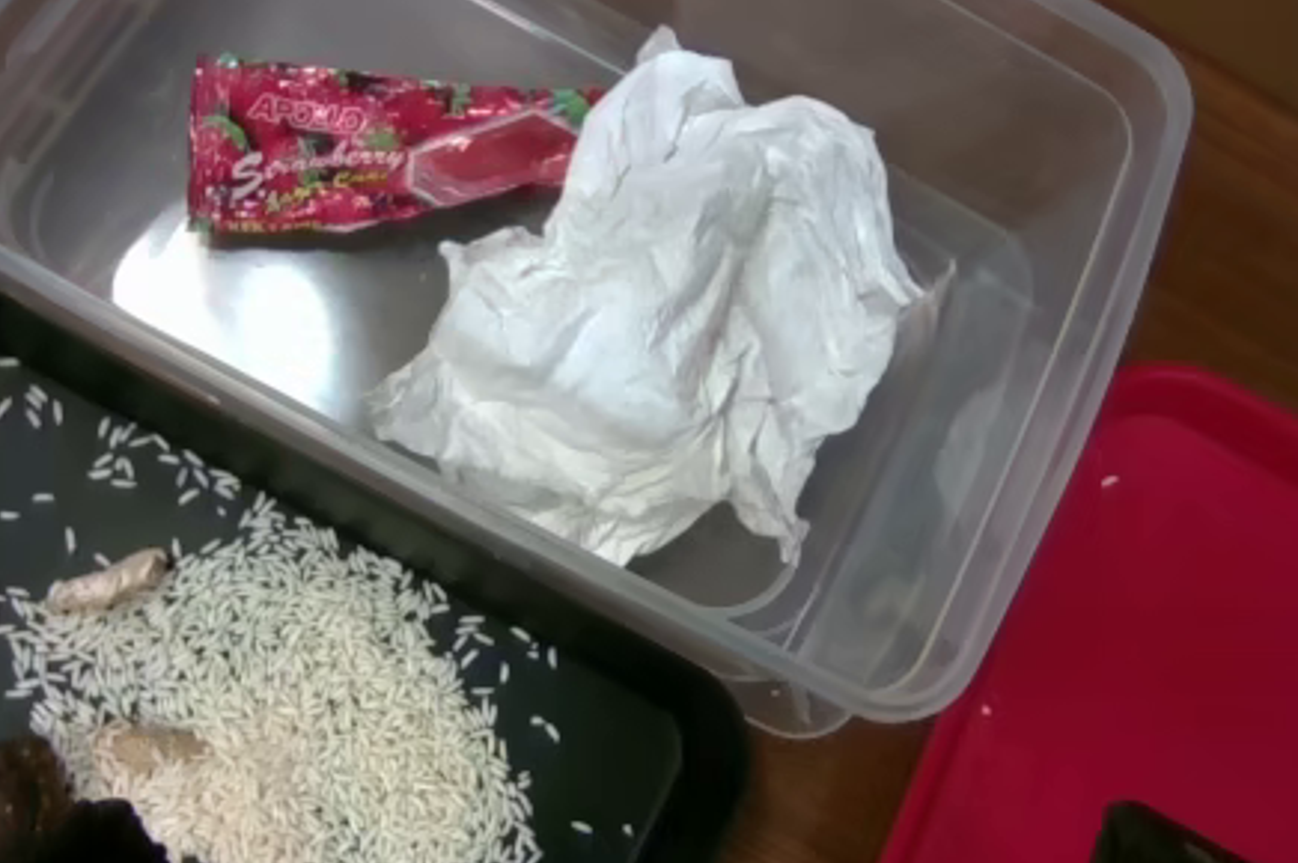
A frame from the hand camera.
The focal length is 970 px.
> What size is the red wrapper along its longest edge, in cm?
11.4 centimeters.
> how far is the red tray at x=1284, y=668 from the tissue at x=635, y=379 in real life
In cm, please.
24.0 centimeters.
